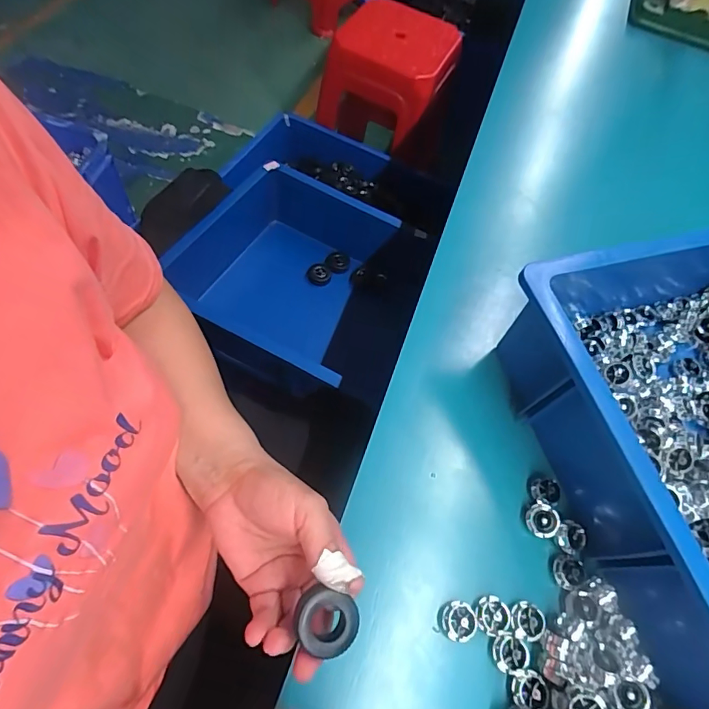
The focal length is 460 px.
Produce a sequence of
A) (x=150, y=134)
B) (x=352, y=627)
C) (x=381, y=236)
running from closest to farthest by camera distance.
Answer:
(x=352, y=627)
(x=381, y=236)
(x=150, y=134)

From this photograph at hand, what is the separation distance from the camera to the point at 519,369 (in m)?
0.412

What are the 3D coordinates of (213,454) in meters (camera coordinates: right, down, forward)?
(-0.098, 0.070, 0.319)

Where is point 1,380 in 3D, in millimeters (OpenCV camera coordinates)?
(-155, 11, 202)

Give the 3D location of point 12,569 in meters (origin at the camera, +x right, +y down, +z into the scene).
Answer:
(-0.157, 0.098, 0.210)

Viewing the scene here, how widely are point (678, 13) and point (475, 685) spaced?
1089mm

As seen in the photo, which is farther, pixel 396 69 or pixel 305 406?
pixel 396 69

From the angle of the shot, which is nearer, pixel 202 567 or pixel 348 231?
pixel 202 567

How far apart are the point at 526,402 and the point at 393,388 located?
4.59 inches

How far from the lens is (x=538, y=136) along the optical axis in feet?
2.042

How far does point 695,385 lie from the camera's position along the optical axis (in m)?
0.443

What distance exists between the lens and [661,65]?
853mm

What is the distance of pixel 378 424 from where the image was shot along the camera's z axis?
40.5 centimetres

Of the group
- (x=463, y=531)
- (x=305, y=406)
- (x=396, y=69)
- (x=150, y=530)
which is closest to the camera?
(x=150, y=530)

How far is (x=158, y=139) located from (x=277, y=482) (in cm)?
203.8

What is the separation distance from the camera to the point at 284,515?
0.291 m

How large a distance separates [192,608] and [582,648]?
0.309 m

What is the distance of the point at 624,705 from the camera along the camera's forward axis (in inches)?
12.31

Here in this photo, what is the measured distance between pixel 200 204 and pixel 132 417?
598mm

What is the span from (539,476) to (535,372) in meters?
0.090

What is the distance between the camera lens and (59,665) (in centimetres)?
24.5

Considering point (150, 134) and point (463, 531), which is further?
point (150, 134)

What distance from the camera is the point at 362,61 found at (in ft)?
4.054
